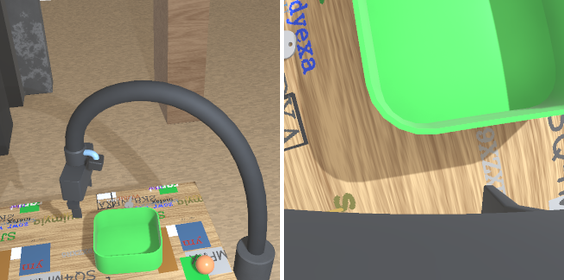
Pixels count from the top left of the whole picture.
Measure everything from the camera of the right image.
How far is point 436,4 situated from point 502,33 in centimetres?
5.7

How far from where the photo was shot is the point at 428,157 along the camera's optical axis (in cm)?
22.0

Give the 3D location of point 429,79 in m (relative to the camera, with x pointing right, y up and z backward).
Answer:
(0.004, 0.046, -0.210)

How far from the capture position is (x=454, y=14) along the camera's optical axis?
8.05 inches

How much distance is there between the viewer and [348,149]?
0.216 meters

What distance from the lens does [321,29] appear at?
0.203 m

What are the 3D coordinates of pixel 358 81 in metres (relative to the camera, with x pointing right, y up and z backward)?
(-0.051, 0.046, -0.210)

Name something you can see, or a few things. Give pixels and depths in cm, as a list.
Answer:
- bin (471, 35): 20.7 cm

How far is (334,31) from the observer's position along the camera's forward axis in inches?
8.02

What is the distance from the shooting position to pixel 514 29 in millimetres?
208

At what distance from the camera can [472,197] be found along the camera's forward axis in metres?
0.226

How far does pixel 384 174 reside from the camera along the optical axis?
220 mm
